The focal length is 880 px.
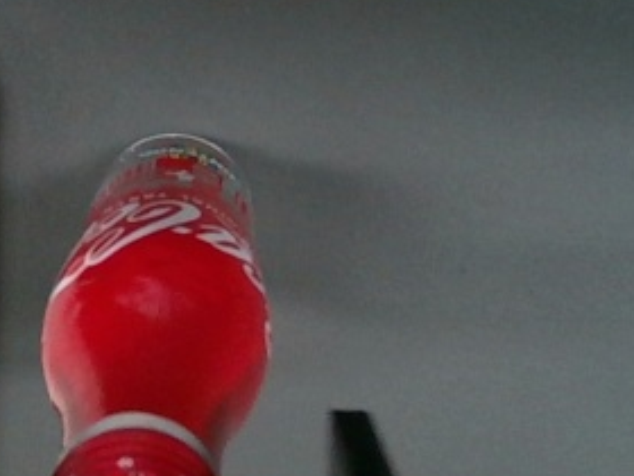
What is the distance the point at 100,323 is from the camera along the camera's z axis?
0.160m

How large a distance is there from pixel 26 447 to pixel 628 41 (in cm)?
25.1

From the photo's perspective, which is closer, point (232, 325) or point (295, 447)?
point (232, 325)

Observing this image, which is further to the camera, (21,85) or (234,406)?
(21,85)

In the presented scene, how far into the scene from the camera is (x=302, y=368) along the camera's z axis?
31.8cm

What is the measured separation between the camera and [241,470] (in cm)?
32.7

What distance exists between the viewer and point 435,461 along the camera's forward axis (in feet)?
1.106

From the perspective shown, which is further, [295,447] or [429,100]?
[295,447]

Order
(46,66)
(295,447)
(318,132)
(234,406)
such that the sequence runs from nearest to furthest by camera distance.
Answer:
(234,406) → (46,66) → (318,132) → (295,447)

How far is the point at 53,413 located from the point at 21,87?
0.118 meters

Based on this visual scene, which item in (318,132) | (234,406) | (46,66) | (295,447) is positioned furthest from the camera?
(295,447)

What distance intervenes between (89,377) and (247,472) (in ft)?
0.611

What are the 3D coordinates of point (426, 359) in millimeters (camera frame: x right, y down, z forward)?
(38, 42, 324)

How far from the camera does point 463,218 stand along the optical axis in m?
0.309

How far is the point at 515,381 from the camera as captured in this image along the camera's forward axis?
1.088 feet

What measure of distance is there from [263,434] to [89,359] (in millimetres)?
176

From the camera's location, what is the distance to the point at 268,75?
284 mm

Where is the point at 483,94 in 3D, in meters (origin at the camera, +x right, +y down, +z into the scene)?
(0.054, -0.048, 0.297)

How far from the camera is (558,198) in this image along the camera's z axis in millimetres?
312

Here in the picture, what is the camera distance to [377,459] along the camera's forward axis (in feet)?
0.436

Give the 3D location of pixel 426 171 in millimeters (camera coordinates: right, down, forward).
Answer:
(36, -23, 302)

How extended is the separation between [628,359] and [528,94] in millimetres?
106

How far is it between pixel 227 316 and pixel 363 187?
140 millimetres
